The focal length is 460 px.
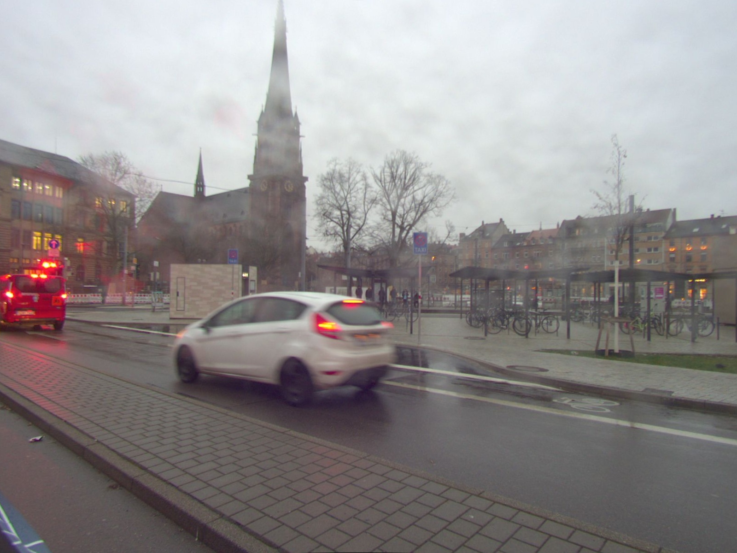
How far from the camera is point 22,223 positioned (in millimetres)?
70132

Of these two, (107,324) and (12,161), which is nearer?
(107,324)

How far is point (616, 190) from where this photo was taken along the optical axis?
12.7 metres

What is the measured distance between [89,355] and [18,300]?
7876mm

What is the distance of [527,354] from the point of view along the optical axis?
472 inches

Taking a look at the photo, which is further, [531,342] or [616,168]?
[531,342]

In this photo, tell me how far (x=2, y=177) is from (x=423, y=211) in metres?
61.9

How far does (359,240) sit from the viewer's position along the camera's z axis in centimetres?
6312

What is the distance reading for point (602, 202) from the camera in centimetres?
1310

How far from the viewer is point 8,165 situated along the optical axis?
67637 mm

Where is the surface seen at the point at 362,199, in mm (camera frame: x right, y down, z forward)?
(-899, -11079, 67959)

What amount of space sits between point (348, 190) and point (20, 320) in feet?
171

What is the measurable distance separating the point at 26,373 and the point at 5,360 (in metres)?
1.87

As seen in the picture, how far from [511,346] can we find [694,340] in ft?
24.6

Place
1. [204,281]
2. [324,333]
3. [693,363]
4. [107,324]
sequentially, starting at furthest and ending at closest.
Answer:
1. [204,281]
2. [107,324]
3. [693,363]
4. [324,333]

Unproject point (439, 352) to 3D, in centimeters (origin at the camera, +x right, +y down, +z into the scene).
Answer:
(184, 192, 1204)

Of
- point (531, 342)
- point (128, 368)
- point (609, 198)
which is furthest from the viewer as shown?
point (128, 368)

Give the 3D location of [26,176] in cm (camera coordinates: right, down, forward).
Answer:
(-5344, -1524, 7093)

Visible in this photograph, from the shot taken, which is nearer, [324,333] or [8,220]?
[324,333]

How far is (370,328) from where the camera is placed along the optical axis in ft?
18.3

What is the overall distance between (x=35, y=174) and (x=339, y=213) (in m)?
49.2

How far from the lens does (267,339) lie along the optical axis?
6078 millimetres

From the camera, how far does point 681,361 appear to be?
12.0 meters
